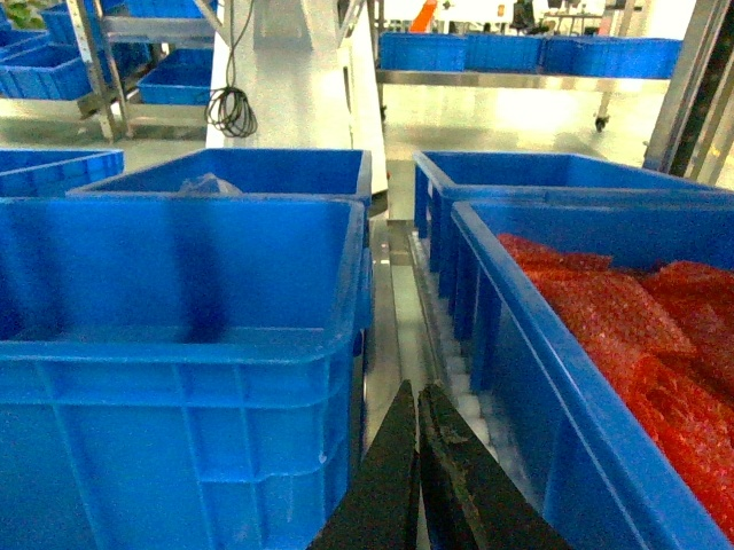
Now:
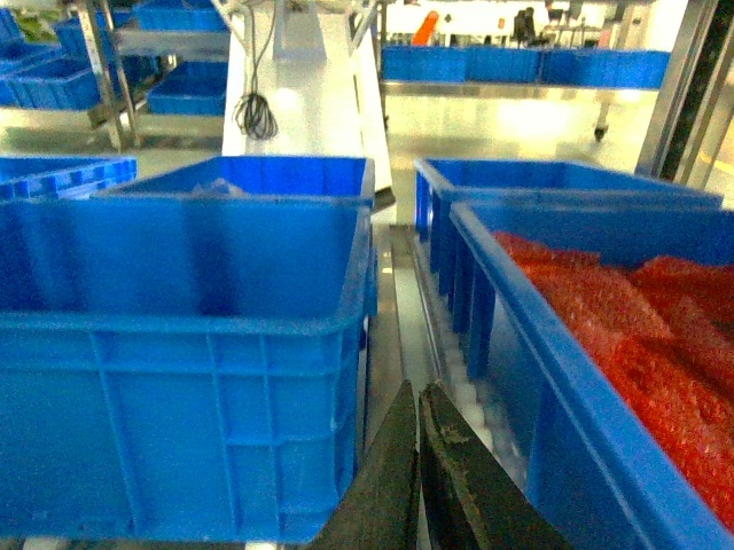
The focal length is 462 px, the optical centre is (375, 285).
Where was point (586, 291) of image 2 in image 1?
[598, 299]
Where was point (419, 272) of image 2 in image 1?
[417, 270]
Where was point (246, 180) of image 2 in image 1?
[236, 174]
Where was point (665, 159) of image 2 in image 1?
[676, 153]
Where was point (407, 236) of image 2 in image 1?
[405, 231]
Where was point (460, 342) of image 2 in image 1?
[462, 349]
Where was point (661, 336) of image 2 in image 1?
[680, 349]
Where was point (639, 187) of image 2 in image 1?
[649, 184]
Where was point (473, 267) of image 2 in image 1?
[476, 270]
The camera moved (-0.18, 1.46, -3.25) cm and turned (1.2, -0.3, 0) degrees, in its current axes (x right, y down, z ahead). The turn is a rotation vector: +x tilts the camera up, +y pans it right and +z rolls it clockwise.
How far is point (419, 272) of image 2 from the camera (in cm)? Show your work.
Match in image 1: (417, 270)
Lens distortion: small
With the camera's turn undone = (417, 270) rotated by (-1.2, 0.3, 0) degrees = (419, 280)
Shift in y = 280 - 272 = 8 px, too small to triangulate
Depth ~ 76.6 cm
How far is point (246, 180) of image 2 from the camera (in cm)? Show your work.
Match in image 1: (236, 174)
Lens distortion: small
With the camera's turn undone = (236, 174) rotated by (-1.2, 0.3, 0) degrees = (239, 184)
Shift in x = 239 - 246 = -7 px, too small to triangulate
Depth ~ 100.7 cm
